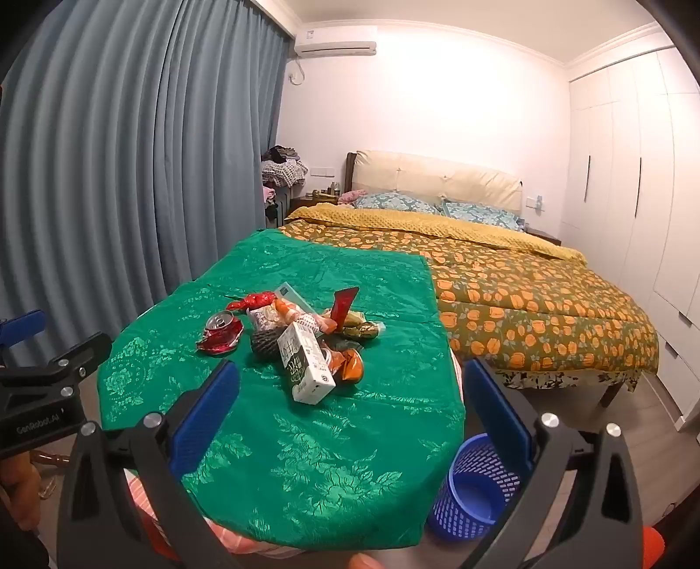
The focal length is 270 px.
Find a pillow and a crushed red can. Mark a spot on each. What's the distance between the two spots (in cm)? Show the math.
Pillow: pixel (390, 200), depth ≈ 214.8 cm
Crushed red can: pixel (222, 332), depth ≈ 41.4 cm
Difference in the image plane ≈ 97.7 cm
Depth difference = 214.8 − 41.4 = 173.4 cm
Distance = √(difference in the image plane² + depth difference²) = √(97.7² + 173.4²) = 199.0 cm
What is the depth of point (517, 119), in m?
1.94
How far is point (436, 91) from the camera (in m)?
2.04
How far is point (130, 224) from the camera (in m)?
1.03
